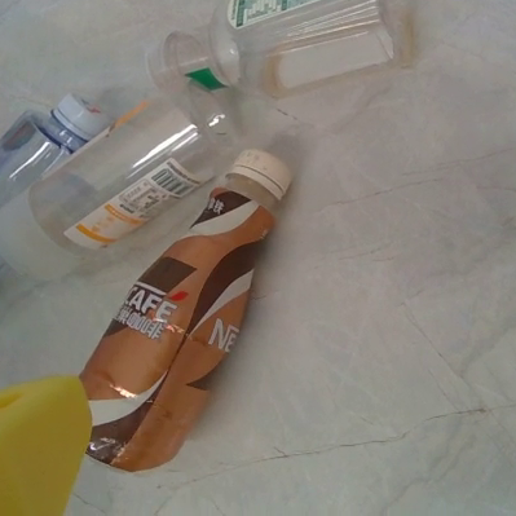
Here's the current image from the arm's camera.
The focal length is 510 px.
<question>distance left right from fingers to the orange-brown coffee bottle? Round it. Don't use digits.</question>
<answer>Left three inches.</answer>
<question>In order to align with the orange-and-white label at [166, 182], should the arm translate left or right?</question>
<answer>Left.</answer>
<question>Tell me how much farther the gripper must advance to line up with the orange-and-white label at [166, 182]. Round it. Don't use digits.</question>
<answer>Eight inches.</answer>
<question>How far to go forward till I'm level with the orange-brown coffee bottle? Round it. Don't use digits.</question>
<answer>Five inches.</answer>
